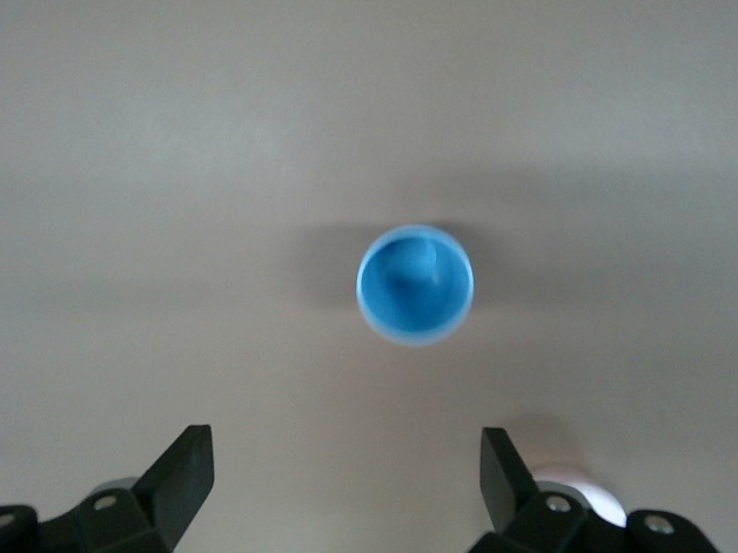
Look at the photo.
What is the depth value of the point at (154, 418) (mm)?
Close to 466 mm.

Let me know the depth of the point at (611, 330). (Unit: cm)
Estimated at 43.8 cm.

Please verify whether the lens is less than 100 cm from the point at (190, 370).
yes

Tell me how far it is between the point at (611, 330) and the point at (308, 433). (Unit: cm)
roughly 32.0 cm

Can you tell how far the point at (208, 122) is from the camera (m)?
That's 0.396 m.

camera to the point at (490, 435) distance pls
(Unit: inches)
Looks like 5.6 in.

